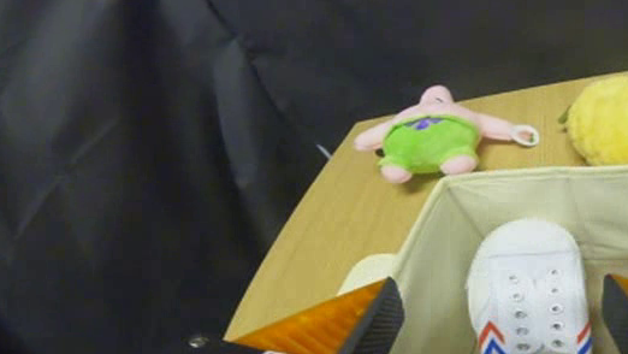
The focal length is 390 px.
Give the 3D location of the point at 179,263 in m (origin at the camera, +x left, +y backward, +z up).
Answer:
(0.378, -0.987, -0.249)

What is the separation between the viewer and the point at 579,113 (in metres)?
0.36

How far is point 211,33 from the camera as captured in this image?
1010 mm

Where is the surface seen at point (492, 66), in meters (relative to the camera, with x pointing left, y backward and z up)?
(-0.366, -0.744, 0.273)

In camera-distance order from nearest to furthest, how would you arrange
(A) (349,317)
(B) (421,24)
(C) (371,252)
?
(A) (349,317) → (C) (371,252) → (B) (421,24)

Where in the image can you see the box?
(527, 304)

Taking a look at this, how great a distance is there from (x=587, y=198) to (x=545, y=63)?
0.60m

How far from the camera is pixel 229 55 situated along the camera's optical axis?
1.04 m

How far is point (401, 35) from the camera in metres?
0.81

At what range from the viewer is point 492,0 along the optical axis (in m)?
0.64

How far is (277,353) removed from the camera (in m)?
0.10

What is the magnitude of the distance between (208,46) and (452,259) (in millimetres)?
960

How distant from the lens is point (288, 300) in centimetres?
55.7

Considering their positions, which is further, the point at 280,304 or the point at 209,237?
the point at 209,237

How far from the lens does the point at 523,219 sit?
26.6 centimetres

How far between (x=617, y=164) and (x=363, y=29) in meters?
0.69

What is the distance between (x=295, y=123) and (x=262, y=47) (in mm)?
276

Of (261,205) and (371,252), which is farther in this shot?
(261,205)
